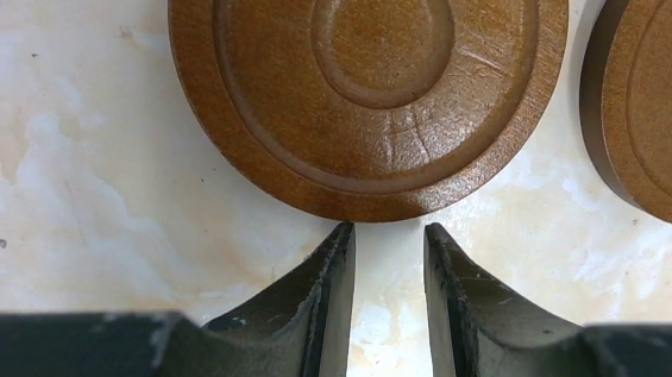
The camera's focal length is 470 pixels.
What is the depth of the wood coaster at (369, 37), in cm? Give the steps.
True span ≈ 10.7 cm
Edges: (175, 55), (561, 55)
Apparent span = 561 - 175 = 386 px
Depth = focal length · true span / apparent span = 470 · 10.7 / 386 = 13.0 cm
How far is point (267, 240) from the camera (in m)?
0.147
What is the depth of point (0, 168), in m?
0.123
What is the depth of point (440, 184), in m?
0.142
